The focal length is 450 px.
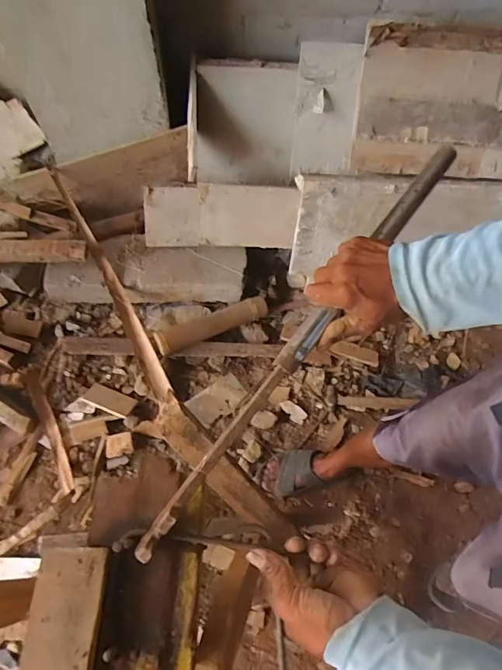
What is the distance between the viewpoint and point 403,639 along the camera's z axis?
359 mm

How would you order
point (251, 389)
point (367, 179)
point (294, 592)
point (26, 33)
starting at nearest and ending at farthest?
1. point (294, 592)
2. point (26, 33)
3. point (367, 179)
4. point (251, 389)

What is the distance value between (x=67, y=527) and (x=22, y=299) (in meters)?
0.69

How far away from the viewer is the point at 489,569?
0.61 meters

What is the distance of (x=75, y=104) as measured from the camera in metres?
1.17

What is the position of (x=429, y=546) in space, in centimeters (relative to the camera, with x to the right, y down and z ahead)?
(46.4, 54.9, 117.4)

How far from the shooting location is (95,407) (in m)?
1.27

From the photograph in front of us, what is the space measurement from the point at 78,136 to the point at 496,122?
3.750 feet

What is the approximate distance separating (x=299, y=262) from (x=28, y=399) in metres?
0.86

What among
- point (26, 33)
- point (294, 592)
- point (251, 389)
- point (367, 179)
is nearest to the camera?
point (294, 592)

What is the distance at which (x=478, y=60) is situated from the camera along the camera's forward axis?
114.5 centimetres

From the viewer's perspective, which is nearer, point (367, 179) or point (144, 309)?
point (367, 179)

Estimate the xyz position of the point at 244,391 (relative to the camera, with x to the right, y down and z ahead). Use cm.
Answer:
(-2.0, 16.7, 134.1)

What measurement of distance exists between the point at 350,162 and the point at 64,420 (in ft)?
3.55

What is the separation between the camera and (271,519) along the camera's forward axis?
0.85 m

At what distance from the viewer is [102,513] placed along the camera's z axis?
0.45 meters

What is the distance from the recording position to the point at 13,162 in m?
1.46

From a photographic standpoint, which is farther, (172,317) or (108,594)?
(172,317)

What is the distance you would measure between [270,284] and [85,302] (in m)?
0.59

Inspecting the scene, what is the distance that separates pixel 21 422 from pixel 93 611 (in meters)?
0.95

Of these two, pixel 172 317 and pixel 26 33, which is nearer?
pixel 26 33

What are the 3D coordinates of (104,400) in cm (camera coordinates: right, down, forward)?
(-41.5, 18.6, 127.8)

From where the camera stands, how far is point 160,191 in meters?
1.30
